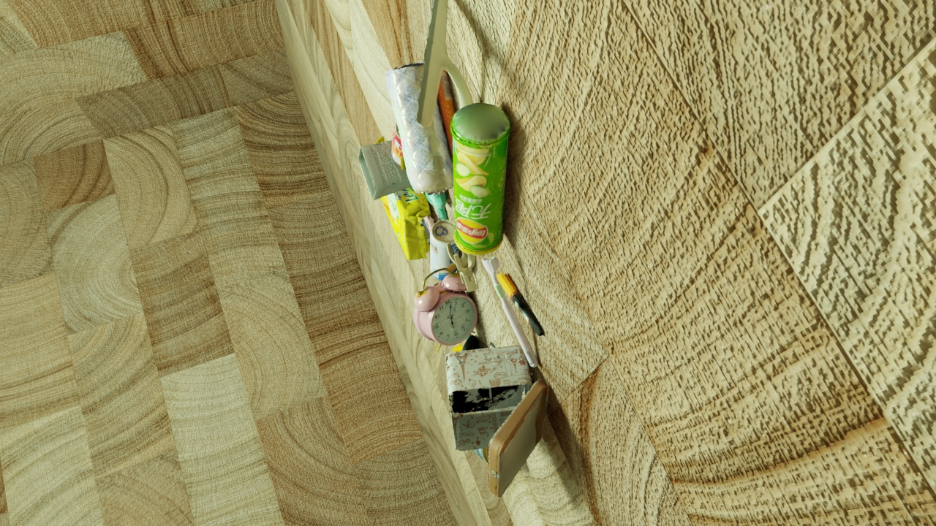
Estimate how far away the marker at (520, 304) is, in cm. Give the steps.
Edge pixels: (500, 273), (542, 335)
Actual size across the view ≈ 10.8 cm
Apparent size = √((542 - 500)² + (335 - 273)²) = 75 px
Focal length ≈ 670 px
Distance = focal length × actual size / apparent size = 670 × 10.8 / 75 = 96.5 cm
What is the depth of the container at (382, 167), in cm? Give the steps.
Edge pixels: (372, 143), (390, 194)
Actual size across the view ≈ 10.0 cm
Apparent size = √((390 - 372)² + (194 - 143)²) = 54 px
Distance = focal length × actual size / apparent size = 670 × 10.0 / 54 = 124.1 cm
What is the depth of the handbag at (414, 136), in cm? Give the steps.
Edge pixels: (405, 65), (434, 193)
Actual size across the view ≈ 20.2 cm
Apparent size = √((434 - 405)² + (193 - 65)²) = 131 px
Distance = focal length × actual size / apparent size = 670 × 20.2 / 131 = 103.3 cm
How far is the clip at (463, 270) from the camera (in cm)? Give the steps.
Edge pixels: (450, 244), (474, 291)
Actual size across the view ≈ 9.3 cm
Apparent size = √((474 - 450)² + (291 - 244)²) = 53 px
Distance = focal length × actual size / apparent size = 670 × 9.3 / 53 = 117.6 cm
